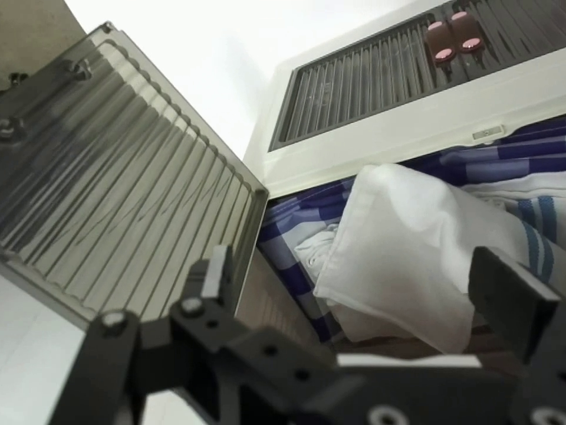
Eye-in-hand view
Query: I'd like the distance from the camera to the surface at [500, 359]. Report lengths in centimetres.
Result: ~45.2 cm
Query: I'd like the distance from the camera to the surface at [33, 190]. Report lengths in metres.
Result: ~0.227 m
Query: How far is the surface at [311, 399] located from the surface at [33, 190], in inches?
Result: ~8.2 in
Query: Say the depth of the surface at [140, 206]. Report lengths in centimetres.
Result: ~29.0 cm
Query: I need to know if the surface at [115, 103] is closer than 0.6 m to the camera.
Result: yes
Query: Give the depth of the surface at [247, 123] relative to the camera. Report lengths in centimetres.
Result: ~74.3 cm
